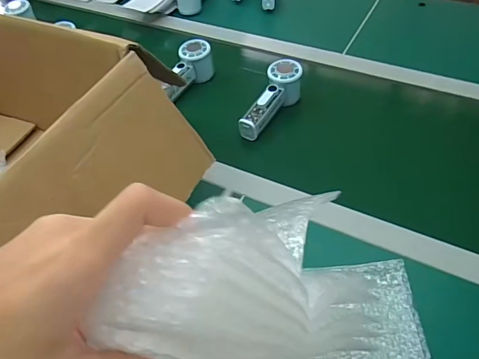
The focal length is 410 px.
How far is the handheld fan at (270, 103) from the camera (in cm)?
66.9
